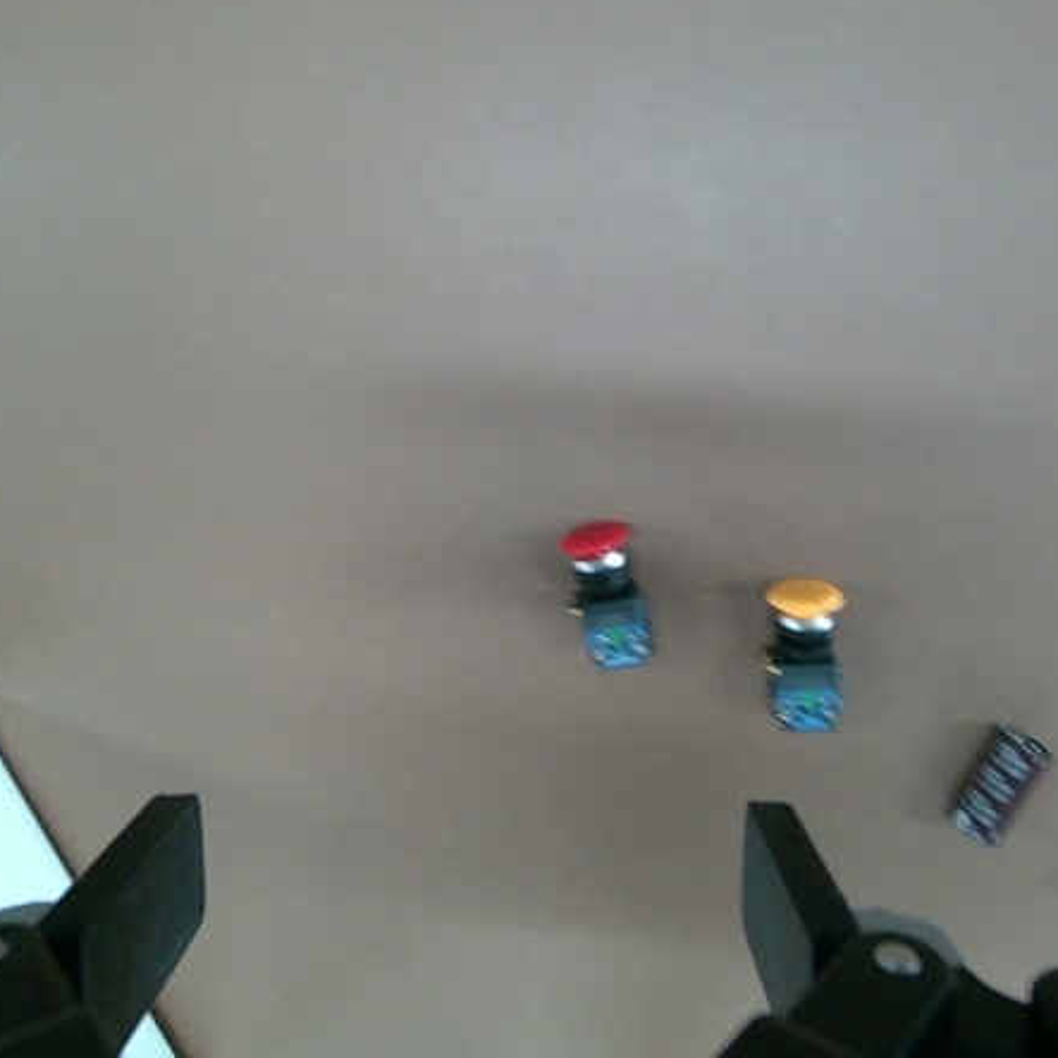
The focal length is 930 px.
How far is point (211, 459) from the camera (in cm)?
55.1
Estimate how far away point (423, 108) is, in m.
0.49
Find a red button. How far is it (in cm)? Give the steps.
Position in the image: (588, 543)
Edges: (562, 540), (626, 540)
Size in the image = 626 − 562 = 64 px
True size ≈ 3.6 cm
Distance = focal length × true size / size in the image = 930 × 3.6 / 64 = 52.3 cm
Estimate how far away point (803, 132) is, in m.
0.47
